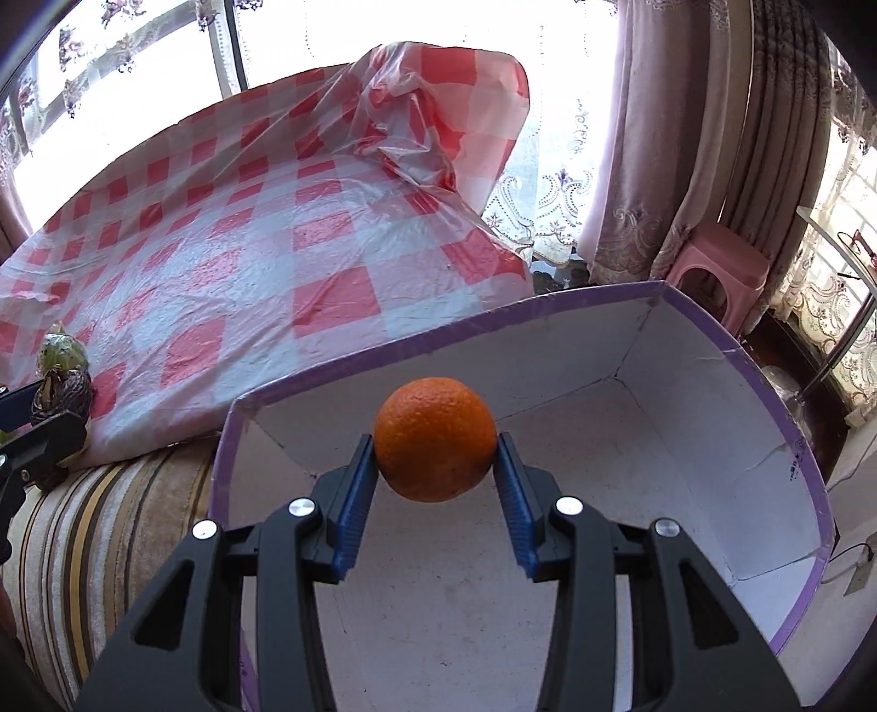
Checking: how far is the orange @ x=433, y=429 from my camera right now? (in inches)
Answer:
About 4.0 in
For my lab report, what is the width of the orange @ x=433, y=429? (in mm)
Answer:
About 41 mm
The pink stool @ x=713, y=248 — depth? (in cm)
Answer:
About 67.8 cm
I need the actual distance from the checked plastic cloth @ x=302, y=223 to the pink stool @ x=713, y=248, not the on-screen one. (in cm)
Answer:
About 100.9 cm
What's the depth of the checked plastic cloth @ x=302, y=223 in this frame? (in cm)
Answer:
About 29.6 cm
